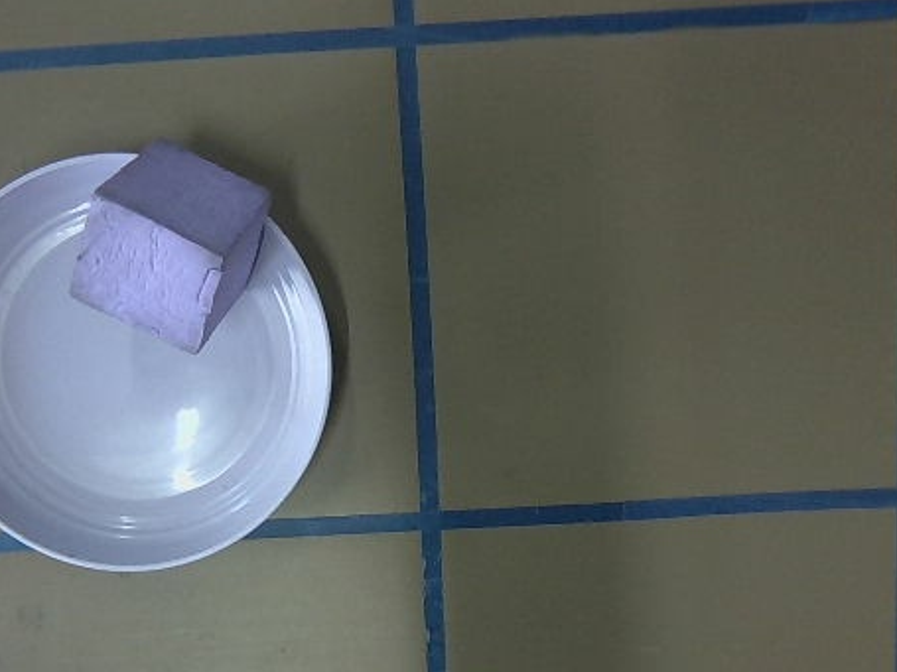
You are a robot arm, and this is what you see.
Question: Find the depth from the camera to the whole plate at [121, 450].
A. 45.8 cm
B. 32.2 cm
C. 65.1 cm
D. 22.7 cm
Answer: A

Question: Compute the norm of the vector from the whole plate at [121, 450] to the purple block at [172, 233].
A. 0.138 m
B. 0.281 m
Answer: A

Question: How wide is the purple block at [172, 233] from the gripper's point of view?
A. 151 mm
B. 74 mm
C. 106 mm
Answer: B

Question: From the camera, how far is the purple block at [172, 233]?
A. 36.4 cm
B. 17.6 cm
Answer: A

